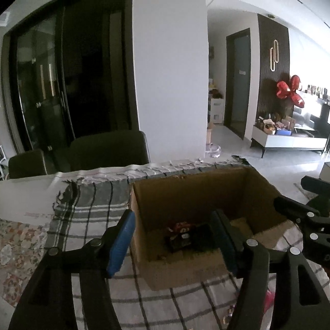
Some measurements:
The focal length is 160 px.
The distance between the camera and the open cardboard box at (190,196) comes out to 283 millimetres.
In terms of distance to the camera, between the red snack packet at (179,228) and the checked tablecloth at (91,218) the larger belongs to the checked tablecloth.
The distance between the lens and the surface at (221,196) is 298 millimetres.
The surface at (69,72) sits 1060 millimetres from the camera.
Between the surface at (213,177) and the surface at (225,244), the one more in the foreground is the surface at (225,244).
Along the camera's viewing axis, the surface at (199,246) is 273 millimetres out.
